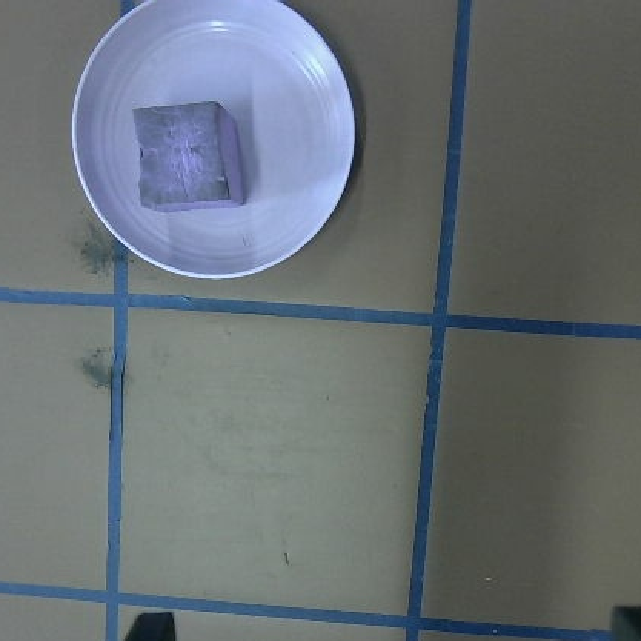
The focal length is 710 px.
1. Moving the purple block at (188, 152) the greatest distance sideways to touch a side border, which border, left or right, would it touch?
Right.
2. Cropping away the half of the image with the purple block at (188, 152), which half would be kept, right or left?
Right.
